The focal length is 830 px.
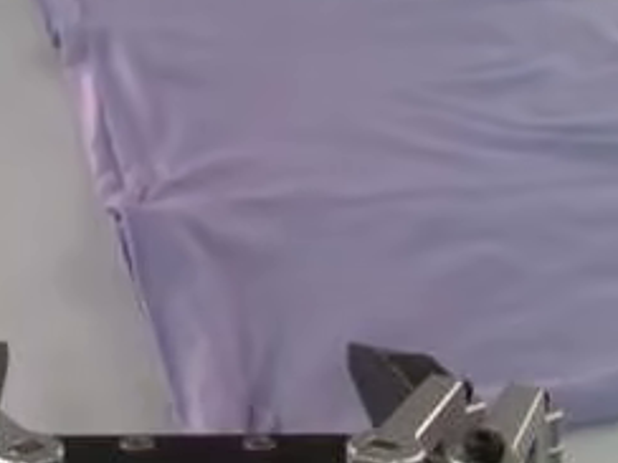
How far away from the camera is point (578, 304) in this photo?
0.999 feet

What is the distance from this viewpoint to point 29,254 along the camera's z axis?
28.9 cm

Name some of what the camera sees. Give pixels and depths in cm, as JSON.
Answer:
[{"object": "T-shirt", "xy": [510, 163], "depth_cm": 37.8}]

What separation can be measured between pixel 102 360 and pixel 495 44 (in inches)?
12.41

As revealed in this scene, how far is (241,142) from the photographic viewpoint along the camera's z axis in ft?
1.189

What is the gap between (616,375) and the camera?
0.930 ft

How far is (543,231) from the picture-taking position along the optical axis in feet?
1.105

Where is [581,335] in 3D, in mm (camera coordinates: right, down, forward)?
(84, 32, 293)

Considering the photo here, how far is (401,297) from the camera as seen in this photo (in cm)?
29.6

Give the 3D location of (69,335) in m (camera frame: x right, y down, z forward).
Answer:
(-0.077, 0.033, 0.262)

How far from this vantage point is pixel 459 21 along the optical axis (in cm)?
50.5

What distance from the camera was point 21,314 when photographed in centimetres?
26.5

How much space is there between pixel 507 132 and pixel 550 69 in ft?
0.276

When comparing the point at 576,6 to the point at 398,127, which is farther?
the point at 576,6

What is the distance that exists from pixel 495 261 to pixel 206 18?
9.00 inches

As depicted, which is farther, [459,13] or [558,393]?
[459,13]

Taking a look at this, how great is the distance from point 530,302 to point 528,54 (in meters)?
0.218

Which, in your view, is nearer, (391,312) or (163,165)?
(391,312)
